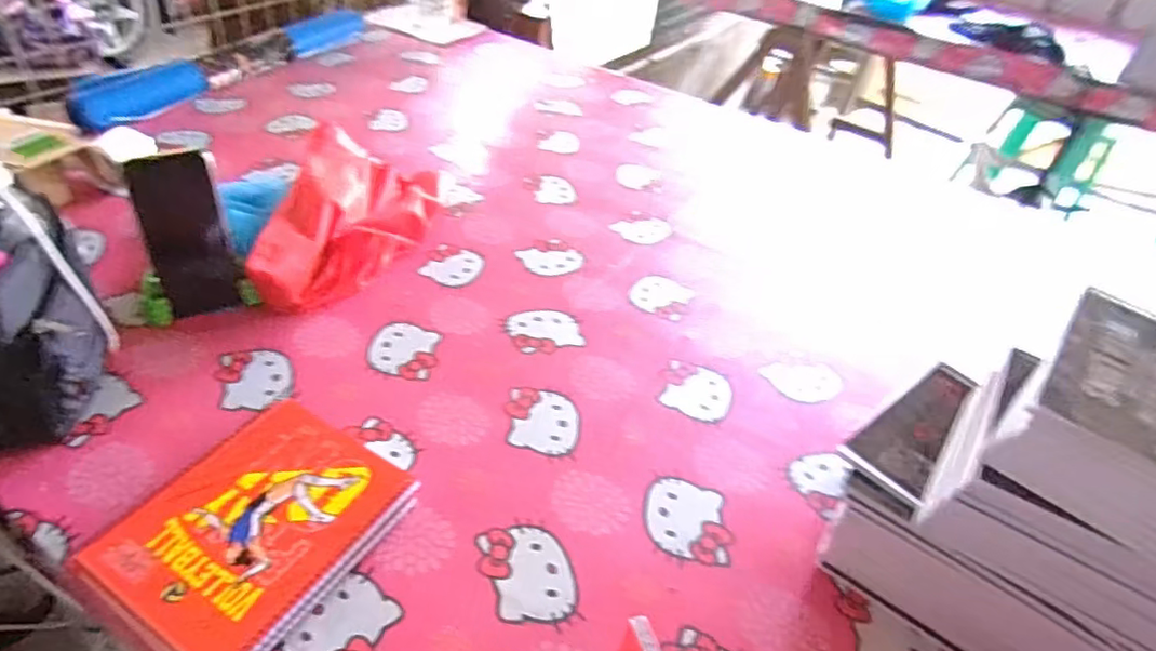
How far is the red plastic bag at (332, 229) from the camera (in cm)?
78.5
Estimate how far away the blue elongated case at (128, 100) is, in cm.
99.0
